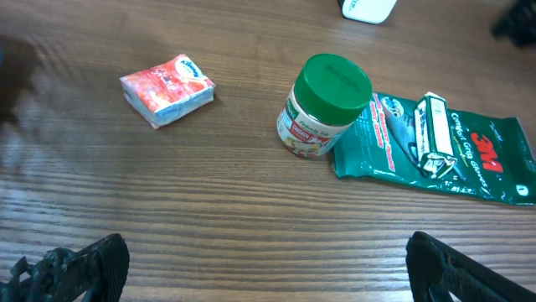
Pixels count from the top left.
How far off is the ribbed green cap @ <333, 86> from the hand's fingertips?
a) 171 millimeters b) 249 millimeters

a)

